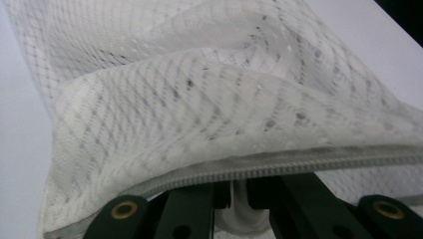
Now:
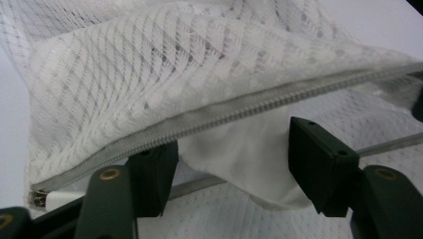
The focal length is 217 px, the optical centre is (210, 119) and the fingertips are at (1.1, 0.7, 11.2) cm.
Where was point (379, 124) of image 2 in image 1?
[392, 174]
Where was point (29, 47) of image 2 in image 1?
[56, 79]
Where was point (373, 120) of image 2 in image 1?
[385, 170]
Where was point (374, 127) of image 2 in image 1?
[386, 177]
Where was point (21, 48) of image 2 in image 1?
[49, 79]
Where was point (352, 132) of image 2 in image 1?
[362, 181]
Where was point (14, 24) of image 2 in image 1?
[44, 57]
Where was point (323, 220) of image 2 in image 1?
out of view
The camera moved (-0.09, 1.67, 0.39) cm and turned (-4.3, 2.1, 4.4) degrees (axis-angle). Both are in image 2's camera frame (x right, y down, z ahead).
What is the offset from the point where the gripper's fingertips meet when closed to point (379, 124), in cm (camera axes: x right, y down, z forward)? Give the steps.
Match in image 1: (392, 174)
Lens distortion: small
Without the rotation = (392, 174) rotated by (4.3, -2.1, -4.4) degrees = (379, 143)
Disparity in y = 143 - 124 = 19 px
Pixels from centre = 143 - 119 = 24 px
Depth = (focal length * move down - pixels from centre * move ahead) / disparity = (217 * 1.67 - 24 * 0.39) / 19 = (362.39 - 9.36) / 19 = 353.03 / 19 = 18.6 cm
Right of the camera: about 14.7 cm
Down from the camera: about 0.5 cm
From the fingertips = (right, down, depth) - fingertips = (14.7, 0.5, 18.6) - (1.1, 0.7, 11.2) = (13.6, -0.2, 7.4) cm
If I closed now, would that point be between the fingertips? no
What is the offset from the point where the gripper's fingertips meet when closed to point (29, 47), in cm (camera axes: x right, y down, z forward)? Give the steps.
Match in image 1: (56, 79)
Lens distortion: small
Without the rotation = (56, 79) rotated by (4.3, -2.1, -4.4) degrees = (38, 73)
Disparity in y = 73 - 47 = 26 px
Pixels from centre = 73 - 119 = -46 px
Depth = (focal length * move down - pixels from centre * move ahead) / disparity = (217 * 1.67 - (-46) * 0.39) / 26 = (362.39 - (-17.94)) / 26 = 380.33 / 26 = 14.6 cm
Right of the camera: about -12.4 cm
Down from the camera: about -4.9 cm
From the fingertips = (right, down, depth) - fingertips = (-12.4, -4.9, 14.6) - (1.1, 0.7, 11.2) = (-13.5, -5.6, 3.4) cm
If I closed now, would that point be between the fingertips? no
